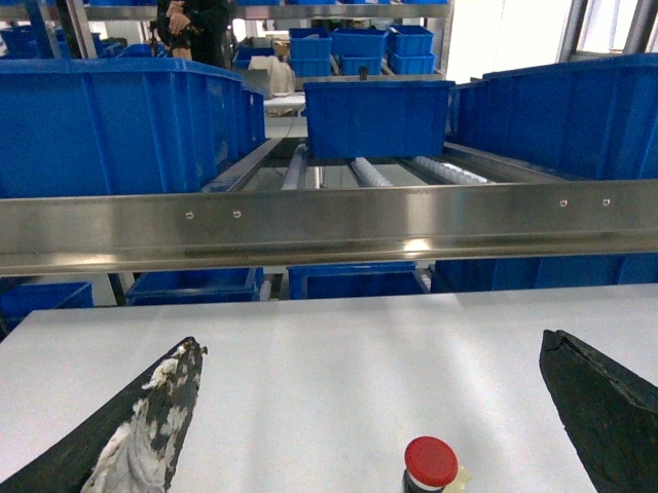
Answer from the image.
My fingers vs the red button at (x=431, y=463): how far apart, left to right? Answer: right by 5.9 centimetres
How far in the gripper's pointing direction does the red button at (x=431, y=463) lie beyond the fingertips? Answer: 10.0 centimetres
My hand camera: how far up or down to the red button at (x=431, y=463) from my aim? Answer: down by 20.7 centimetres
